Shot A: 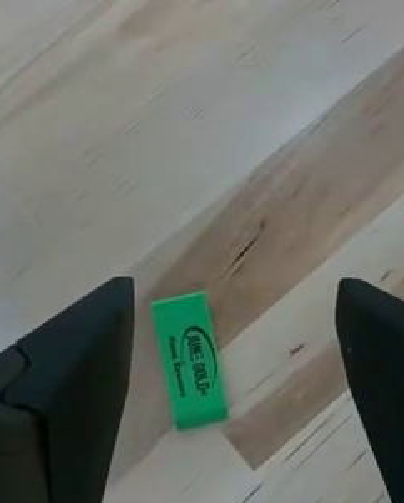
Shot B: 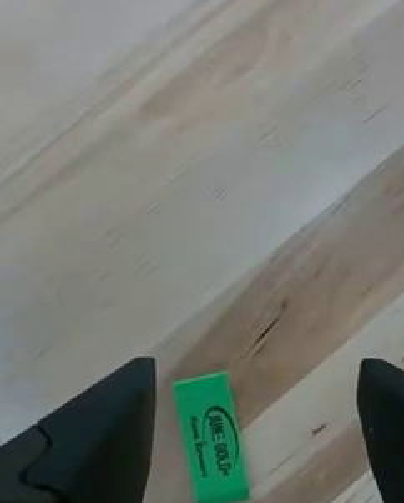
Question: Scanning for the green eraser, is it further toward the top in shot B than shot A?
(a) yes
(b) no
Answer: (b)

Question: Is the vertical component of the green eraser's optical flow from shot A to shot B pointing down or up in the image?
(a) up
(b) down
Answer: (b)

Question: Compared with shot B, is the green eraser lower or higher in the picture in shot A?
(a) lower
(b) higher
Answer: (b)

